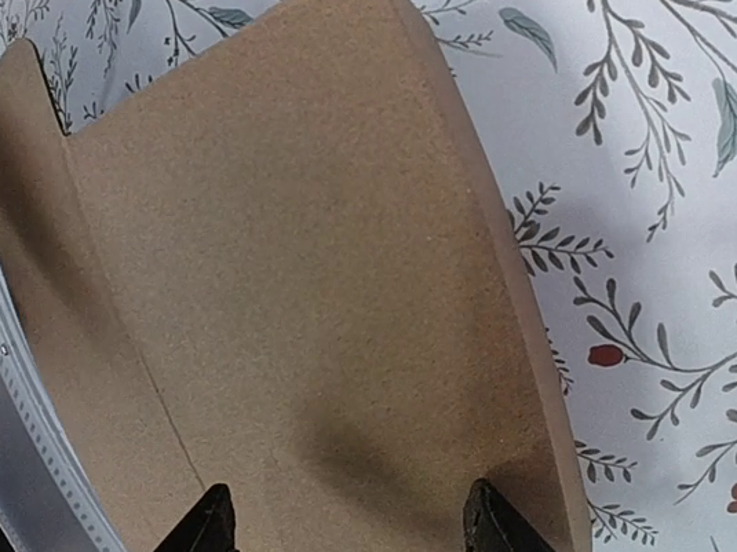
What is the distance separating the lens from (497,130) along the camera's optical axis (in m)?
0.13

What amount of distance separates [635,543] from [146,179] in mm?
202

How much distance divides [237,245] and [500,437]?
7.9 cm

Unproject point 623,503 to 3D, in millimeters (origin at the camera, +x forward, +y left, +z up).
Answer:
(133, -88, -78)

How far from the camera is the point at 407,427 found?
11.0 centimetres

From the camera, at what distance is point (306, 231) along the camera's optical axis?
0.11 m

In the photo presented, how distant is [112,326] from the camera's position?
0.454ft

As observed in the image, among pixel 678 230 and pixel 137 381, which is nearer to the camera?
pixel 678 230

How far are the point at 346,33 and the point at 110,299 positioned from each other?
10.8cm

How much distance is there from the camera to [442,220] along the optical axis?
0.10 m

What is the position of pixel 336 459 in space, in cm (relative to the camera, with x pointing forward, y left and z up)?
(11.8, 0.8, -4.9)

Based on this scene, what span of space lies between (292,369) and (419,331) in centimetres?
3.5

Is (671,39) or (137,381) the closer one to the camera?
(671,39)

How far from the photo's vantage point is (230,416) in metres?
0.13

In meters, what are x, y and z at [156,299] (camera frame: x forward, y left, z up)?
(0.129, 0.062, -0.007)

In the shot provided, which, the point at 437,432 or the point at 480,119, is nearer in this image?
the point at 437,432

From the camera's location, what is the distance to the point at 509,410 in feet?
0.33

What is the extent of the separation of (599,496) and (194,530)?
0.13m

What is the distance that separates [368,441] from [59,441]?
30.9cm

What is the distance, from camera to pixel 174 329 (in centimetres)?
12.9

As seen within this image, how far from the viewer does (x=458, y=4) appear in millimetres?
128
